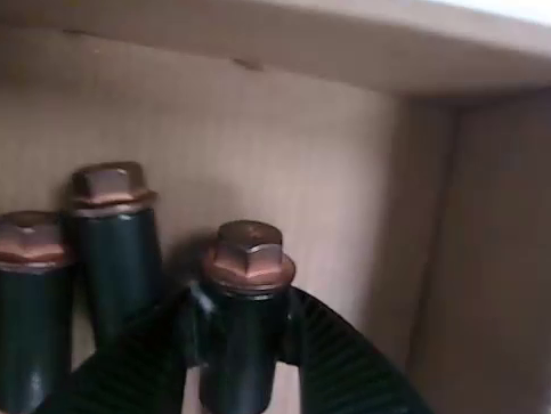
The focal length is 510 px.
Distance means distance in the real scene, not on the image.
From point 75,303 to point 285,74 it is 73 mm.
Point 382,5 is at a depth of 75 mm.
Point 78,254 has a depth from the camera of 111 mm.
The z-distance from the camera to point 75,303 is 121 mm.
